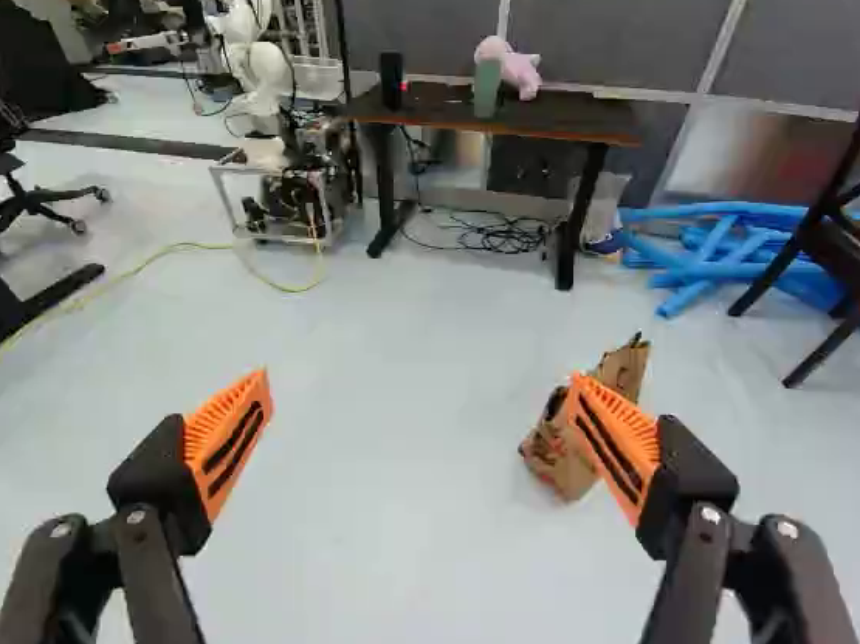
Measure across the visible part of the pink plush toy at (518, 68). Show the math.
Actual size ≈ 28.3 cm
Edge pixels: (483, 39), (539, 85)
Apparent size = √((539 - 483)² + (85 - 39)²) = 72 px
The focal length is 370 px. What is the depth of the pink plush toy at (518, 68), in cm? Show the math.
Depth = focal length × actual size / apparent size = 370 × 28.3 / 72 = 145.4 cm
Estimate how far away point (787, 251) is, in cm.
123.3
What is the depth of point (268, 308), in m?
1.502
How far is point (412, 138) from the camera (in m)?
1.918
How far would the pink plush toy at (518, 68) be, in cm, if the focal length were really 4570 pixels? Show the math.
Depth = focal length × actual size / apparent size = 4570 × 28.3 / 72 = 1796.3 cm
